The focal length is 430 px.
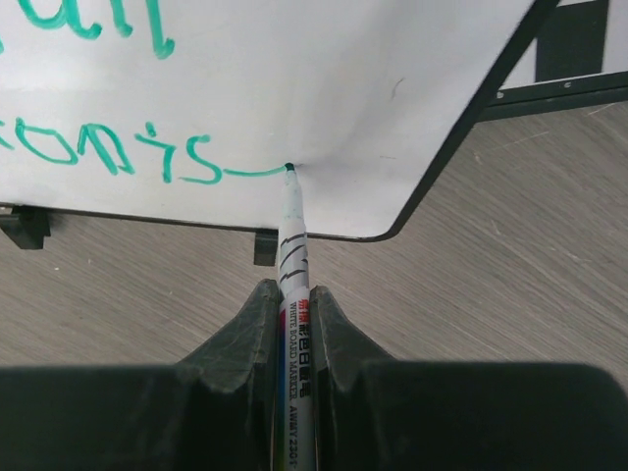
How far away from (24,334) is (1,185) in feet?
0.432

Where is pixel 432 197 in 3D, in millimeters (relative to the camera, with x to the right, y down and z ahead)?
(74, -24, 267)

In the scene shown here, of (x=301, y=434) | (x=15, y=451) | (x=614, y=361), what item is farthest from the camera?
(x=614, y=361)

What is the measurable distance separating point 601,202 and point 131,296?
0.312 metres

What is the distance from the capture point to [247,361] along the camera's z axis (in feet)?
0.262

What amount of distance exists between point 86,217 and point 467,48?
0.242 m

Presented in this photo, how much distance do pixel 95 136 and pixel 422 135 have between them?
12.5 cm

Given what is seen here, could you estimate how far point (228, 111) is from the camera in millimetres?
145

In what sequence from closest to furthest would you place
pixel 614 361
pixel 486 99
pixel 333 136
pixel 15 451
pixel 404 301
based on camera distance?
pixel 15 451 < pixel 486 99 < pixel 333 136 < pixel 404 301 < pixel 614 361

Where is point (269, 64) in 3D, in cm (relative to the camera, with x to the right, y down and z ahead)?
(-1.3, -5.0, 12.3)

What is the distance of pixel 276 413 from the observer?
0.328ft

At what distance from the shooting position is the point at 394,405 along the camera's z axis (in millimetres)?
34

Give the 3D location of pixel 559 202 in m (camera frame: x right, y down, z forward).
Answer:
(0.155, -0.021, 0.270)

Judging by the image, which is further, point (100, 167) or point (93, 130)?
point (100, 167)

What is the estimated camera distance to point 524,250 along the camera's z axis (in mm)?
280

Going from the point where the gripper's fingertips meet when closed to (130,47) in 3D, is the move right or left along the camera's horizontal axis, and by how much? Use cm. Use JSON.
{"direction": "left", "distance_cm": 4.6}

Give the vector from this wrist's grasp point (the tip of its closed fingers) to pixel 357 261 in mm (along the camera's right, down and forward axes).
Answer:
(35, -3, 131)

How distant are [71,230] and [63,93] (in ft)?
0.495

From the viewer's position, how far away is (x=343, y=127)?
0.148m

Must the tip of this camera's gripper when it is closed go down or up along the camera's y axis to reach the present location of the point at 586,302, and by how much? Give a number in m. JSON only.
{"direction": "down", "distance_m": 0.026}

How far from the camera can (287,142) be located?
0.522 feet

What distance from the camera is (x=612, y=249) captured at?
282mm

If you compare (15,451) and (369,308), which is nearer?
(15,451)

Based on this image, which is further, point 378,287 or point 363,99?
point 378,287

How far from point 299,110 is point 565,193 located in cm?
20.7

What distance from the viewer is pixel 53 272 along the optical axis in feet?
0.906

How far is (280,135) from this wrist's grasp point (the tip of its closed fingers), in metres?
0.057
